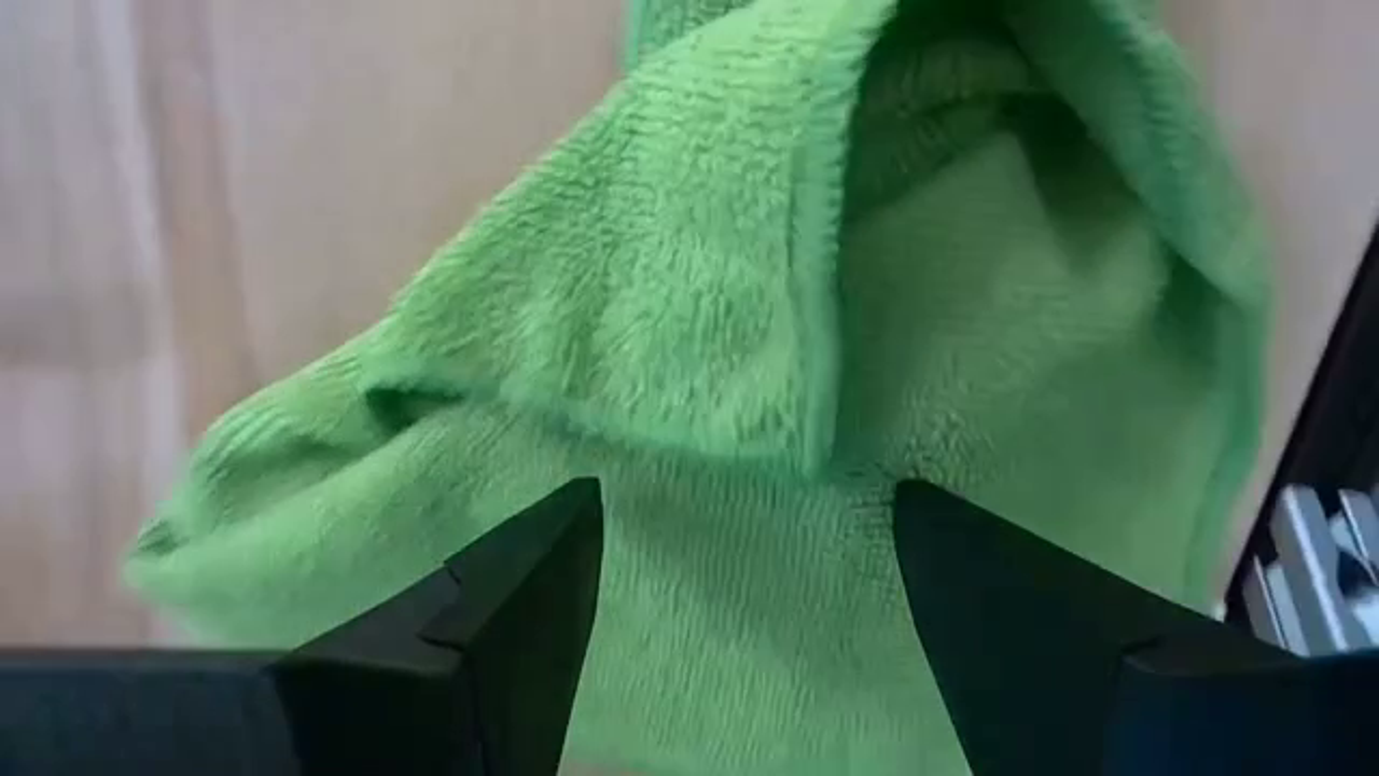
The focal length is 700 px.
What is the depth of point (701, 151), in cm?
10.7
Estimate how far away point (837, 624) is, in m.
0.14
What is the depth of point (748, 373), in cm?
11.2
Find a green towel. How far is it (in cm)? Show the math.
Location: (865, 369)
Endpoints: (263, 388), (1261, 388)
Size in the image = 1261 - 263 = 998 px
Actual size ≈ 19.0 cm
Distance from the camera = focal length · actual size / size in the image = 700 · 19.0 / 998 = 13.3 cm
